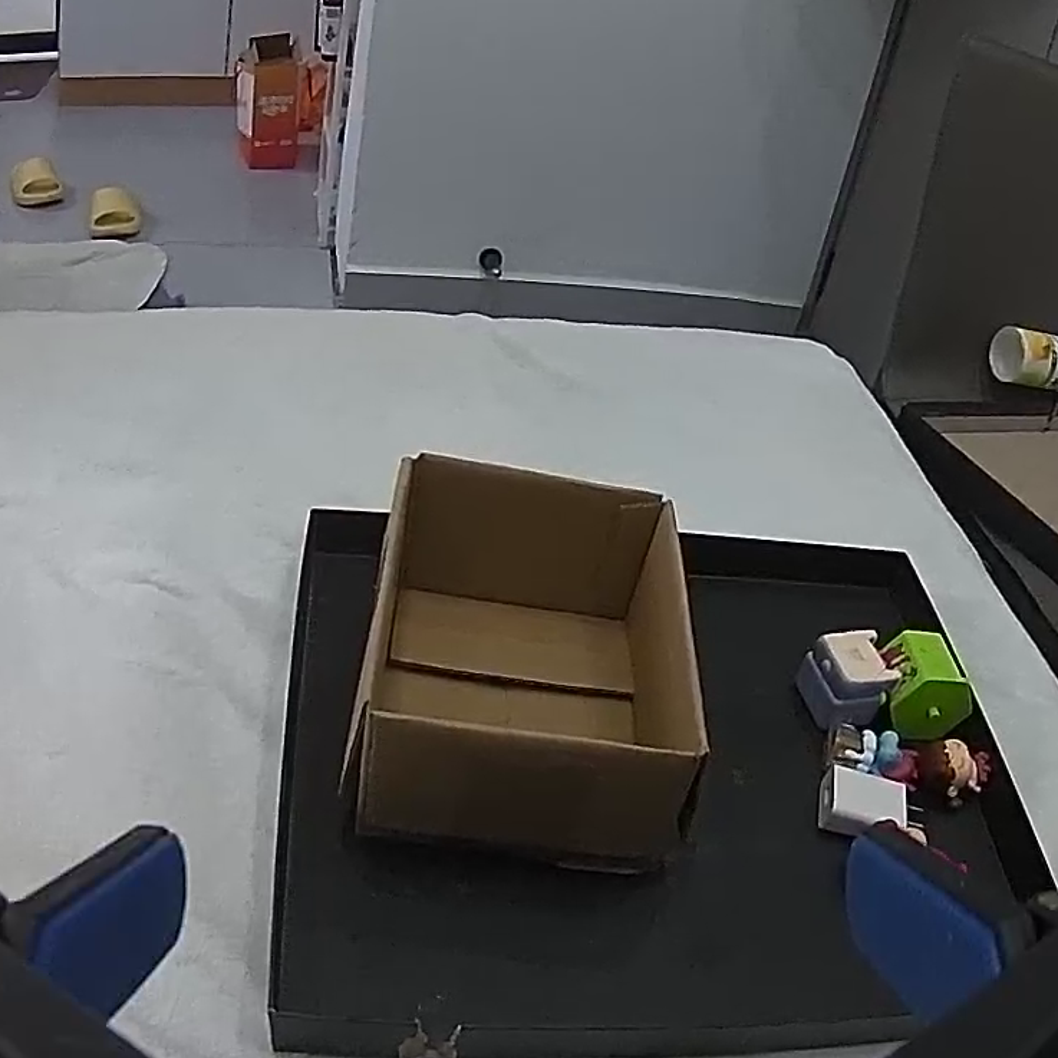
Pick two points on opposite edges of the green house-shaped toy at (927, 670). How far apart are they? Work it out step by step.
True size ≈ 6.5 cm
Edge pixels: (925, 632), (933, 740)
Size in pixels = sqrt((933 - 925)^2 + (740 - 632)^2) = 108 px
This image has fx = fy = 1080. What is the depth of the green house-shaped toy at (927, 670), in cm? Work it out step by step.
Depth = focal length * true size / size in pixels = 1080 * 6.5 / 108 = 65.0 cm
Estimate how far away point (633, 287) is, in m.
1.942
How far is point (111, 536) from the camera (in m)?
0.647
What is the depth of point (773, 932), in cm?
50.2
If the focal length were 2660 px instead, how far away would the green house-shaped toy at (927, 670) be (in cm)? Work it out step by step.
Depth = focal length * true size / size in pixels = 2660 * 6.5 / 108 = 160.1 cm
